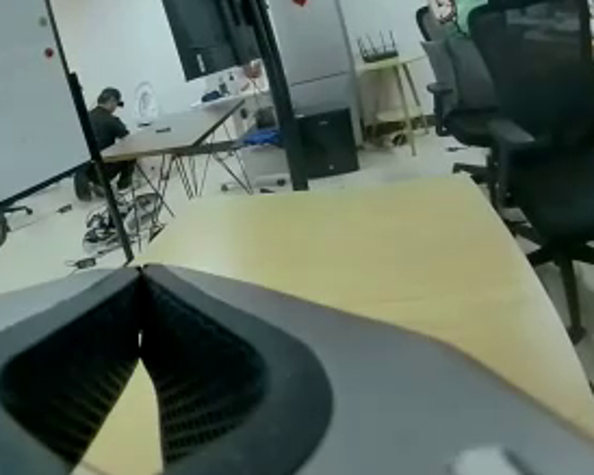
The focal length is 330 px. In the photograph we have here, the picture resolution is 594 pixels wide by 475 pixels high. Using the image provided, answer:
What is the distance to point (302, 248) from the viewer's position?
1.880 feet

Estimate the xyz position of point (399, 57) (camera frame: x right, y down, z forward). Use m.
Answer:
(0.887, -1.282, 2.434)

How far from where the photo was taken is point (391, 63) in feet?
7.54

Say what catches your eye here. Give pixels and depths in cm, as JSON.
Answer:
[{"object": "tabletop", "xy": [391, 257], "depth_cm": 52.1}]

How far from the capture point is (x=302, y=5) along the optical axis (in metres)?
2.24

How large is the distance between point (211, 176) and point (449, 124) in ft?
6.38

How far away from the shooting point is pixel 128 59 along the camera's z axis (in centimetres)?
293.5

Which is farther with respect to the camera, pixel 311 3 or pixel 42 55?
pixel 311 3

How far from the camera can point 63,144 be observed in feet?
2.67

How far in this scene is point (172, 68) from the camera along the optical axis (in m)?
3.01

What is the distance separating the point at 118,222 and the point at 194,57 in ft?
2.18

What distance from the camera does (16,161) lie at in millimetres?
666

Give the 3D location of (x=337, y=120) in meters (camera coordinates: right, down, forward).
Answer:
(0.318, -0.796, 2.360)

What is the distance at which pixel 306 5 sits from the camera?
224.1 cm

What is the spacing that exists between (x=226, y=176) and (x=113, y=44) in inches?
82.71

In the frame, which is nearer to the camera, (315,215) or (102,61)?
(315,215)

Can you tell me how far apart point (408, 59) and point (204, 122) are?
1.60m
